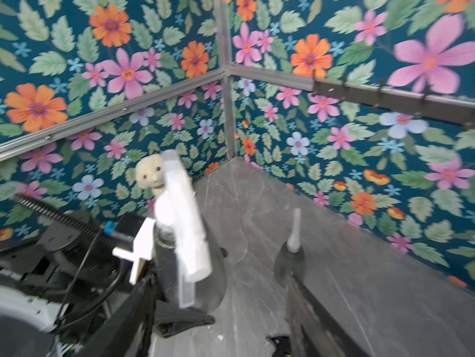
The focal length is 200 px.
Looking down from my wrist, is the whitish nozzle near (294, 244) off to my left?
no

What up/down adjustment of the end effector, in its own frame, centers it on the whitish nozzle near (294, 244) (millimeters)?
The up/down offset of the whitish nozzle near (294, 244) from the tool axis, in the end effector's frame, is 250 mm down.

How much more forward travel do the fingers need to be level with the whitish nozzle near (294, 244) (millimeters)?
Projected onto the approach axis, the distance from the fingertips to the whitish nozzle near (294, 244) comes to 281 mm.

